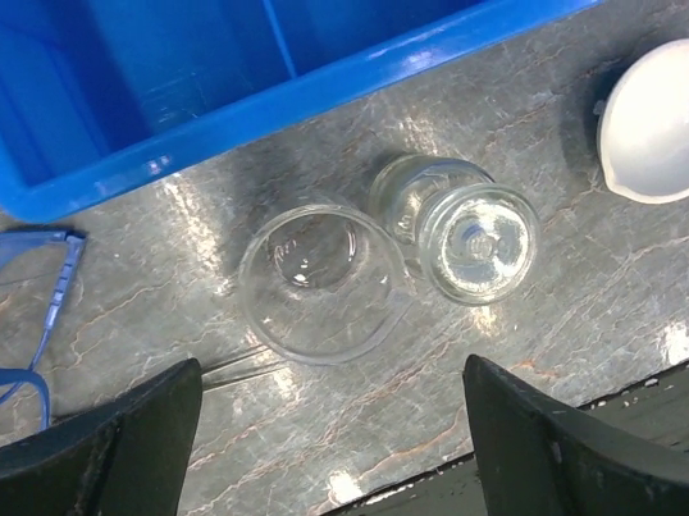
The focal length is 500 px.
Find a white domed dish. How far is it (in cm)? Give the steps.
Position in the image: (670, 122)
Opposite edges: (669, 44), (669, 201)
Size in the image = 201 - 44 = 157 px
True size ~ 6.4 cm
Distance = focal length * true size / size in the image = 500 * 6.4 / 157 = 20.4 cm
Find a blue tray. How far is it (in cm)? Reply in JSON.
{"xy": [72, 103], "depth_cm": 18.9}
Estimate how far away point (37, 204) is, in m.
0.14
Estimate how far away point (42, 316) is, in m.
0.23
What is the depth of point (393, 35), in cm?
20.4
